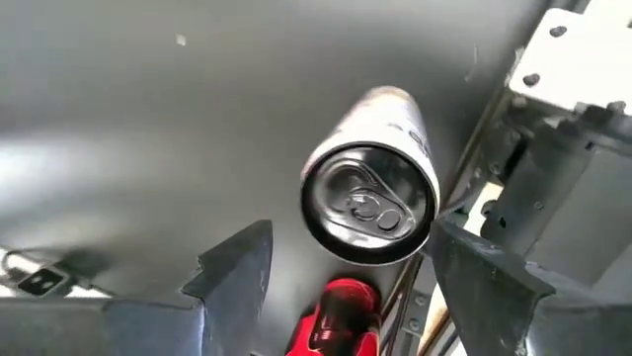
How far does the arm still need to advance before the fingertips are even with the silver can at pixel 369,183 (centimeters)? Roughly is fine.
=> 3 centimeters
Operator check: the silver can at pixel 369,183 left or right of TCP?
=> Right
